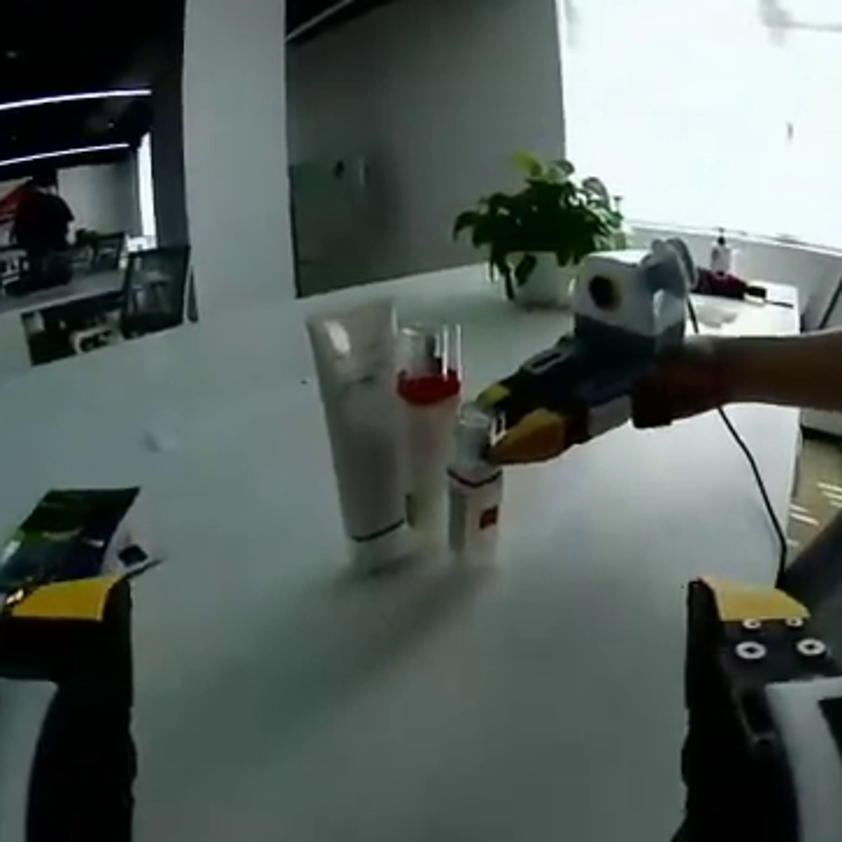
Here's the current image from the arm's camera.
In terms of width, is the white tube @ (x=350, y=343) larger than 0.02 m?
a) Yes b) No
a)
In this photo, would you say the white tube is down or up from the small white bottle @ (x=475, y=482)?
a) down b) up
b)
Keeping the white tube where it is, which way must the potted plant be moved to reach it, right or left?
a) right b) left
b)
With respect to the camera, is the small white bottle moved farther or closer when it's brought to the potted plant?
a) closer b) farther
b)
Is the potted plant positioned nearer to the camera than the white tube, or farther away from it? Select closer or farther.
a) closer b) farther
b)
